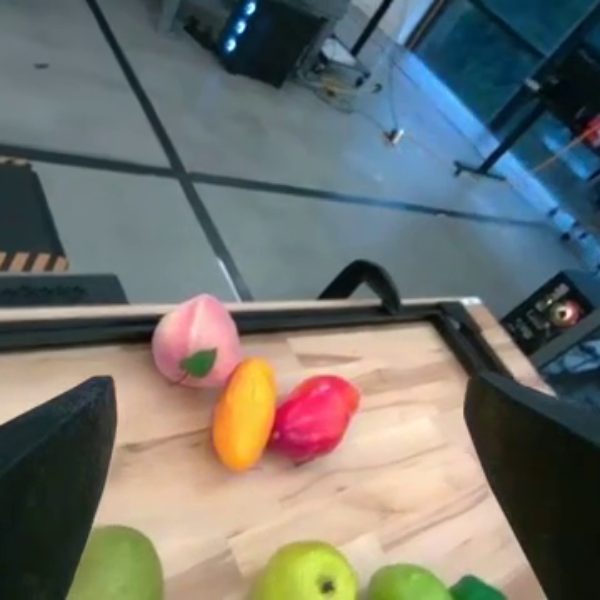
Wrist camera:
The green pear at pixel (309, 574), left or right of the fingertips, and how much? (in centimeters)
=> 3.5 cm right
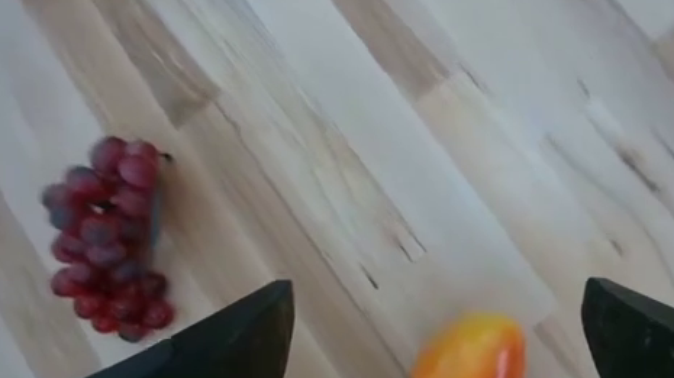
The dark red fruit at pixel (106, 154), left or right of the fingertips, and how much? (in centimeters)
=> 17.8 cm left
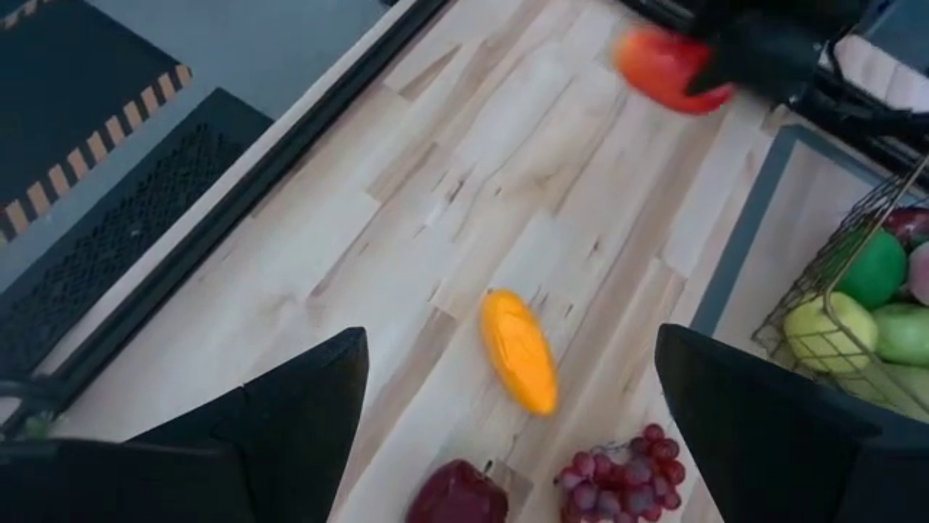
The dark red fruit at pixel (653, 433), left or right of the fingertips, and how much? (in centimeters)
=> 16.0 cm right
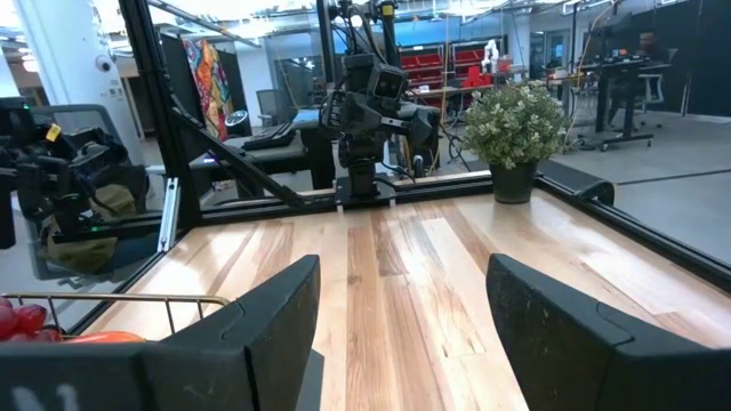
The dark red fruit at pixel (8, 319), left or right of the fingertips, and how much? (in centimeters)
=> 25.8 cm left
